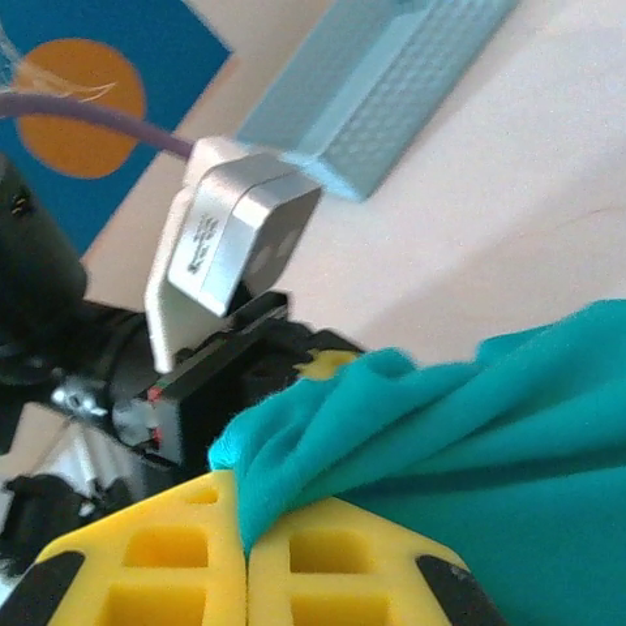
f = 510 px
Input: how much do we shift the wrist sideways to center the fingers on the teal cloth at x=350, y=417
Output: Right by 0.016 meters
Input: For the gripper to line up with the teal cloth at x=350, y=417, what vertical move in the gripper frame is needed?
Output: Up by 0.021 meters
